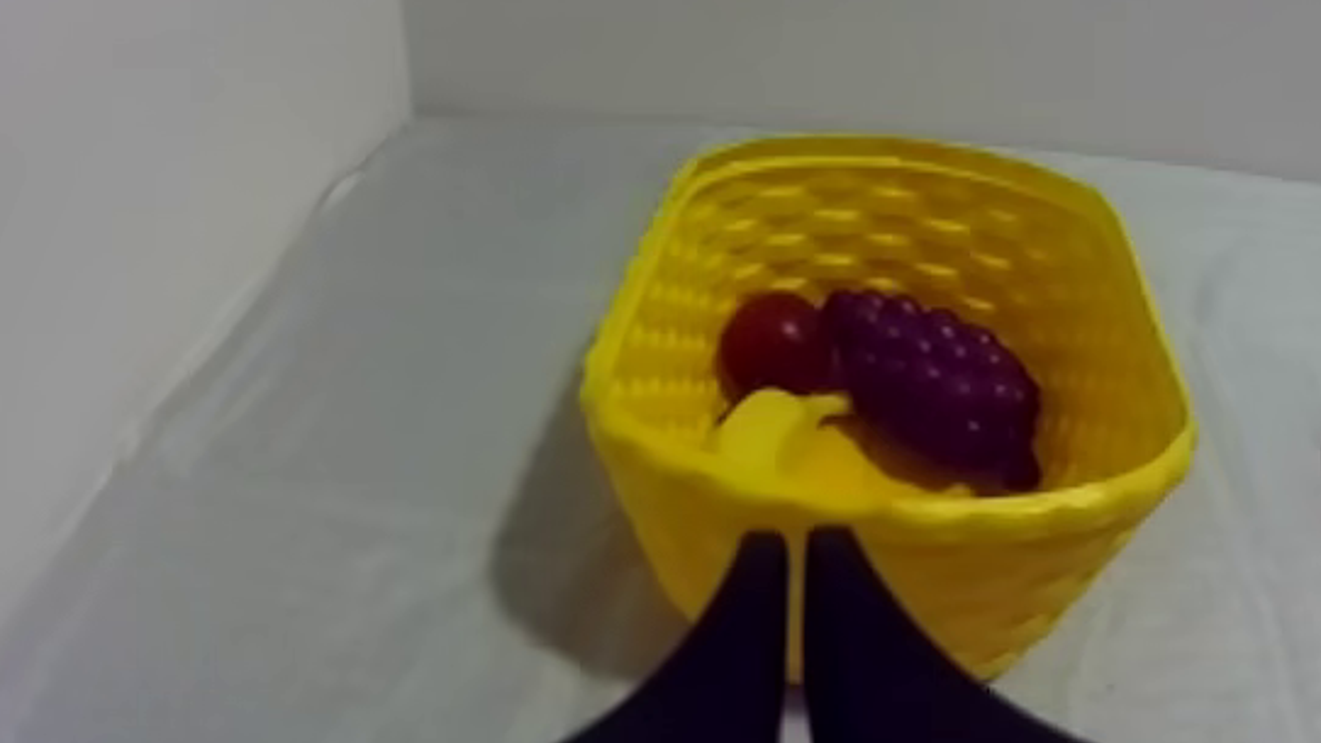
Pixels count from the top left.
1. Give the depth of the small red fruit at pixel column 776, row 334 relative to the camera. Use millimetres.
404 mm
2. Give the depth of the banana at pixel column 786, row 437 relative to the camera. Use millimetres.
382 mm
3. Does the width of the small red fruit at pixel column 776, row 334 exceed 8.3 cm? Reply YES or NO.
NO
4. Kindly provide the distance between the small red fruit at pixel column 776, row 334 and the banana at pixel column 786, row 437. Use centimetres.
4.7 cm
